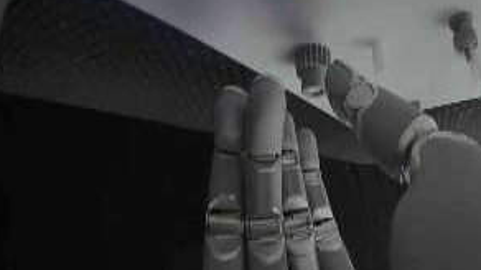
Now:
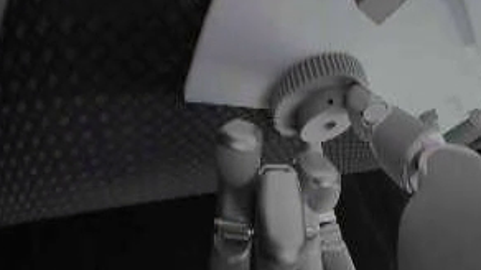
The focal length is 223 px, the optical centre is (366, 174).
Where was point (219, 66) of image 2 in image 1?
moved
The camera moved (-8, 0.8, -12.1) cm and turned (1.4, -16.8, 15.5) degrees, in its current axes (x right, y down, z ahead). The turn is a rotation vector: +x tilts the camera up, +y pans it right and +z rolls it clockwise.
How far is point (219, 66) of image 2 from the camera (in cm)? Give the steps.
Same point in image 1: it moved, so can't triangulate
Depth by eye ≈ 8.2 cm
